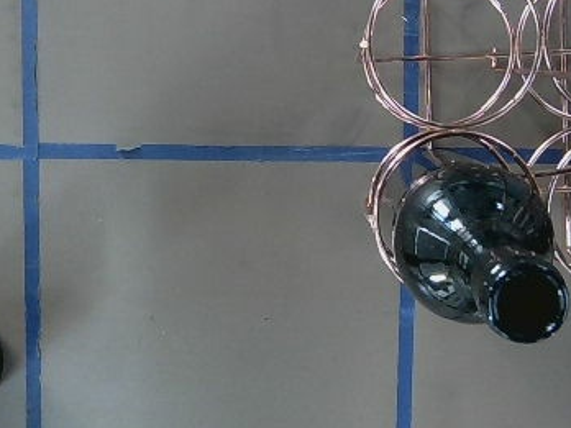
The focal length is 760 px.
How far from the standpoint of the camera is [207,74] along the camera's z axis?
48.8 cm

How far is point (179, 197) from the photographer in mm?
500

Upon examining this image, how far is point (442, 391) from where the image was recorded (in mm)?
503

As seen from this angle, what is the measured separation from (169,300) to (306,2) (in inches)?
8.38

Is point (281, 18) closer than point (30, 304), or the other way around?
point (281, 18)

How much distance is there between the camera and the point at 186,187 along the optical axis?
1.637 ft

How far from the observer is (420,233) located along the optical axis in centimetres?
32.5

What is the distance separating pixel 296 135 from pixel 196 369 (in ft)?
0.552

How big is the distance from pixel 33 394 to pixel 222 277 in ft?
0.484

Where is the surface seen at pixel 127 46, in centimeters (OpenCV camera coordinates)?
(-10.0, -10.7, 49.0)

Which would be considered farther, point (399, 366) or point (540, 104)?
point (399, 366)

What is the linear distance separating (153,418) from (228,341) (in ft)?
0.237

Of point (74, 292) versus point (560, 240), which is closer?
point (560, 240)

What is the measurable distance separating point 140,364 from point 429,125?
251mm

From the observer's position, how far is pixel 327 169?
489mm

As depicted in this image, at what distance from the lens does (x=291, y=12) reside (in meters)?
0.478

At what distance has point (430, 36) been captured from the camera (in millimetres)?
471

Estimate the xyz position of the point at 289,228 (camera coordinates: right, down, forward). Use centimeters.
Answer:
(0.3, 0.9, 49.7)

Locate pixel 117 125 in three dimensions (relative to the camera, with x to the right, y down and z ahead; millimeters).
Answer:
(-107, -57, 497)

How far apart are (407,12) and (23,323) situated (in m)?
0.322

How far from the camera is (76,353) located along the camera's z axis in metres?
0.521
